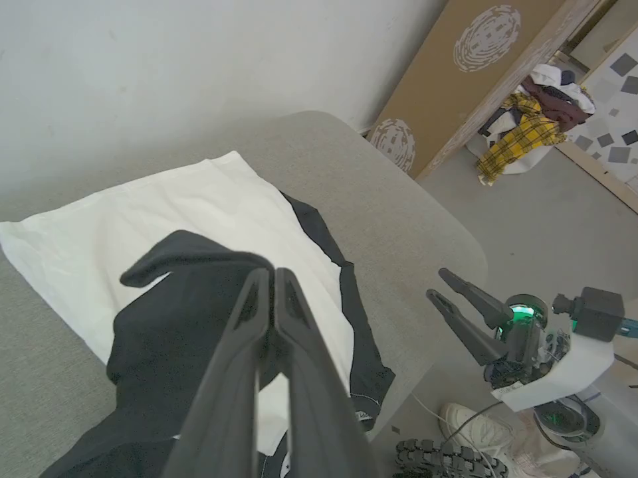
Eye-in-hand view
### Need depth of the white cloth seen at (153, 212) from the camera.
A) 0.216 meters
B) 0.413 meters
B)

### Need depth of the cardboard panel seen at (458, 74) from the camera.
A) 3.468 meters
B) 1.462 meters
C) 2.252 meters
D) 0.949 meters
D)

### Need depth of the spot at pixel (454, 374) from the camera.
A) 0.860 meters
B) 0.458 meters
A)

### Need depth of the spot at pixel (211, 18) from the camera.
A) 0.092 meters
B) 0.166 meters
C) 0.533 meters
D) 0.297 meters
C)

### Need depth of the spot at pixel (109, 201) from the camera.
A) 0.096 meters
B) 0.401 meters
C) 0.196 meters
B)

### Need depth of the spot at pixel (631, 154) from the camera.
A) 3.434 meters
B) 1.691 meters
B)

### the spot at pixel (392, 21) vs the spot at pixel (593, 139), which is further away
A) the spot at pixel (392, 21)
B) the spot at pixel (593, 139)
B)

